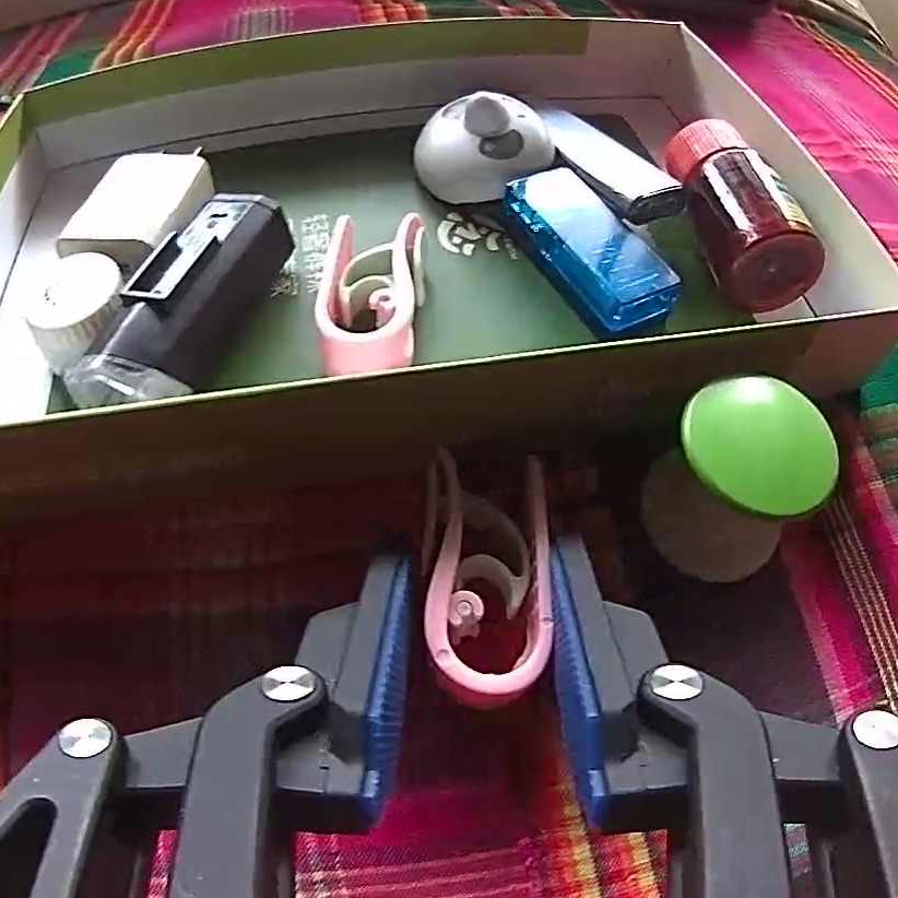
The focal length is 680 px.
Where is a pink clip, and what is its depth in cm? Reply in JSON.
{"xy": [373, 293], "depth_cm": 15.3}
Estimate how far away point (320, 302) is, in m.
0.143
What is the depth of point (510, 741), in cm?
10.9
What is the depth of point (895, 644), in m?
0.122
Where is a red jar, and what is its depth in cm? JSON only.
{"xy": [760, 243], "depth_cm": 15.6}
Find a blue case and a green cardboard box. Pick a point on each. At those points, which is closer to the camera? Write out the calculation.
Blue case: pixel (603, 268), depth ≈ 16.0 cm
Green cardboard box: pixel (306, 120), depth ≈ 21.4 cm
Compare the depths: 16.0 < 21.4
Closer: blue case
